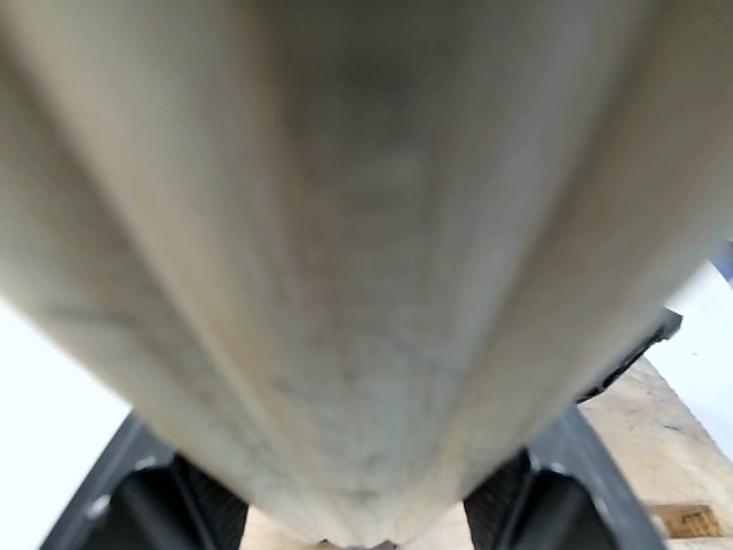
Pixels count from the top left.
From the camera, how far is the spot at (x=254, y=327)?
Answer: ~4.5cm
Give the depth of the leg at (x=367, y=288) relative to the camera.
Answer: ~4.1cm
I want to know how far the spot at (x=77, y=131) is from the camera.
Answer: ~3.6cm
What's the camera's distance to the spot at (x=503, y=532)?
Answer: ~6.1cm
How far is the spot at (x=310, y=93) away from the leg at (x=367, y=288)?
Answer: ~2.1cm
How far is the spot at (x=653, y=57) from me, looking through this camera?
Answer: ~3.3cm
What's the depth of the spot at (x=310, y=93) in this frame?
Answer: ~3.3cm
